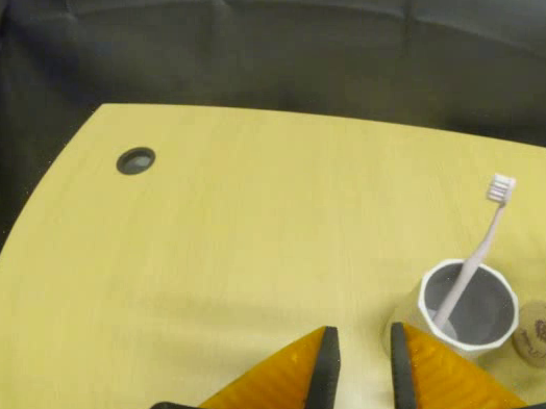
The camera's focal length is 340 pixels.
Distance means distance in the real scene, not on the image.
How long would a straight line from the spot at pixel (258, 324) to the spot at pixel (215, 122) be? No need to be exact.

40 cm

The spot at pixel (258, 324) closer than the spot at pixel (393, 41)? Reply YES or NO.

YES

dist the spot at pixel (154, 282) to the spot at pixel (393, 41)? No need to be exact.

58 cm

